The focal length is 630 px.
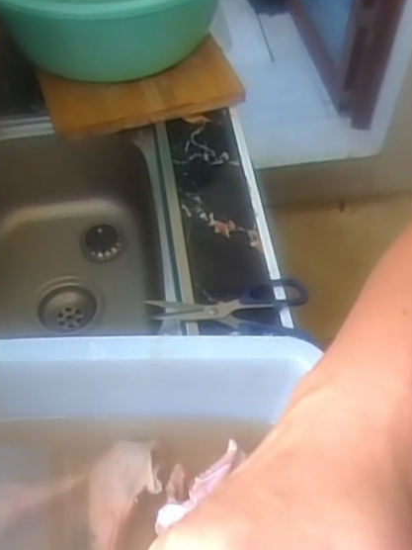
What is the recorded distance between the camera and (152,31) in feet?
2.943

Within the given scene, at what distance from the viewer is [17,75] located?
0.969m

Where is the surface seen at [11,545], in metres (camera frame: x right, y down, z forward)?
(-0.176, 0.245, 0.547)

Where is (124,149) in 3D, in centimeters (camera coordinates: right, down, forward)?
(-12.4, -18.9, 96.9)

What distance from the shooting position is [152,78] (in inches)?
39.65

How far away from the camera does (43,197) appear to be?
98.2 centimetres

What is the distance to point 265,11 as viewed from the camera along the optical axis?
2360 millimetres

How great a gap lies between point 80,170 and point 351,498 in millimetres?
866

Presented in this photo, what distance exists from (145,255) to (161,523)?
0.599m

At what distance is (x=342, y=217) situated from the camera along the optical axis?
6.714ft

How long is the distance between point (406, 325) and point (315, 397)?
0.151ft

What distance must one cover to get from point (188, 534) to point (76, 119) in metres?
0.834

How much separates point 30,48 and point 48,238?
0.933 feet

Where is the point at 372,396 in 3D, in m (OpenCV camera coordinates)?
(0.054, 0.040, 0.209)

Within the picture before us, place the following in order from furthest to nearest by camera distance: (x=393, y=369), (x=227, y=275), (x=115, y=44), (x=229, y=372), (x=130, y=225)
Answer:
(x=130, y=225) → (x=115, y=44) → (x=227, y=275) → (x=229, y=372) → (x=393, y=369)

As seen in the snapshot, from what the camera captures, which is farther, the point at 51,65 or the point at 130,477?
the point at 51,65

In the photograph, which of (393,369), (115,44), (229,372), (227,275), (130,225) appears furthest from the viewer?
(130,225)

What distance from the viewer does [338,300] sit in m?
2.069

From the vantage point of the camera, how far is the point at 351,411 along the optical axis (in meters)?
0.206

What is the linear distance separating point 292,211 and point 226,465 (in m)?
1.521

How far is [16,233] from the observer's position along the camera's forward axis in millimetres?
998

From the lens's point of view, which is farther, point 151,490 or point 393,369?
point 151,490

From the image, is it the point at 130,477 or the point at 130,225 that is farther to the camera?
the point at 130,225
